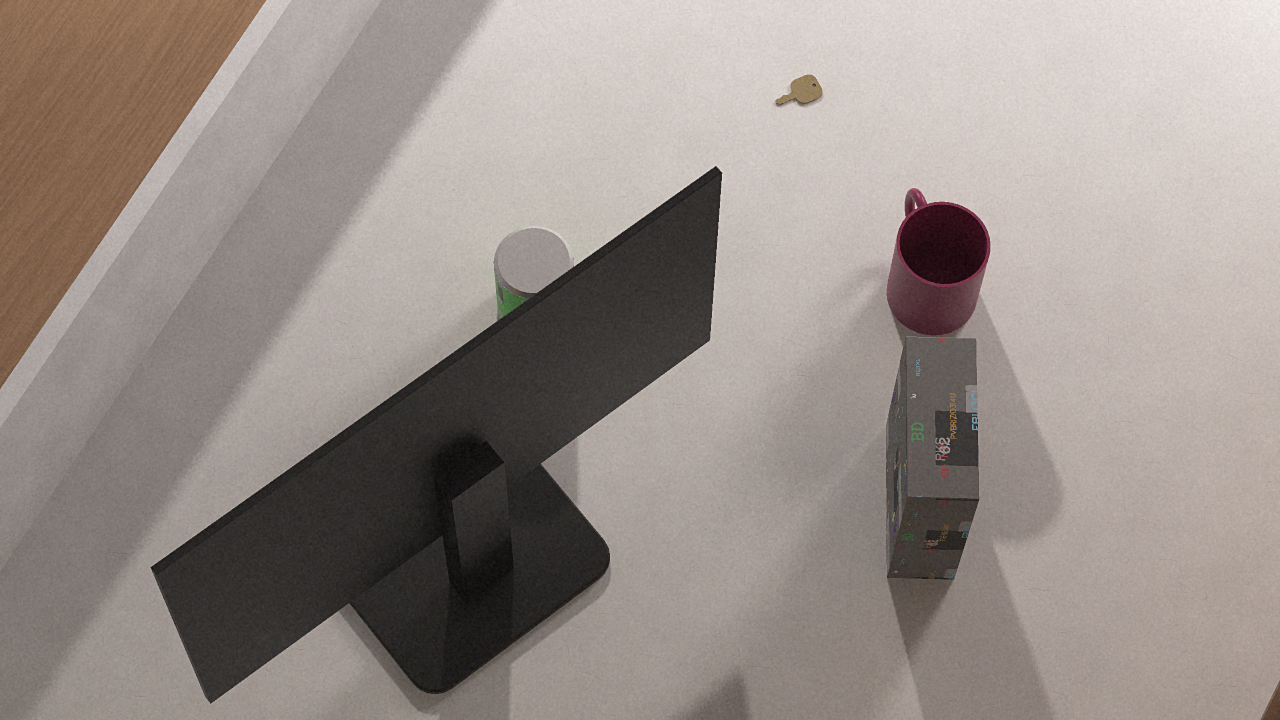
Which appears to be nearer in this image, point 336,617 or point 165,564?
point 165,564

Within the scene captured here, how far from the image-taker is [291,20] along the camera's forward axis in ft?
9.345

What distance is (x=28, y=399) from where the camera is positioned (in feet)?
8.813

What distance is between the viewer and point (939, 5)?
3062mm

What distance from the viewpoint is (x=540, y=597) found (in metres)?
2.806

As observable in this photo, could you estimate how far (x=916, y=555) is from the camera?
2767 millimetres

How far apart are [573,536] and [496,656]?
132 mm

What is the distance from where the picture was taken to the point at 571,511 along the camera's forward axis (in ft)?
9.315

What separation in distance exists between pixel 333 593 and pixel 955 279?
0.703 m

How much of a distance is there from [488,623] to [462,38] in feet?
2.007

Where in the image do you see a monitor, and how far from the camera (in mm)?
(455, 477), 2563 mm

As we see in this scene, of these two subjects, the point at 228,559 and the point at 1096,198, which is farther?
the point at 1096,198

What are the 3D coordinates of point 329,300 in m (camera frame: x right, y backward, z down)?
(-0.296, -2.931, -0.057)

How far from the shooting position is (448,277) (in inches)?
115.82

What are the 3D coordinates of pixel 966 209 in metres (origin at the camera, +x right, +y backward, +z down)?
(0.303, -2.851, -0.140)

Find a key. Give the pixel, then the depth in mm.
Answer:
(802, 90), 3020 mm

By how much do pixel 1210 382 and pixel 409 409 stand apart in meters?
0.877

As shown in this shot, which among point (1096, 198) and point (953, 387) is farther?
point (1096, 198)

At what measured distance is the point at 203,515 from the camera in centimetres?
284.5
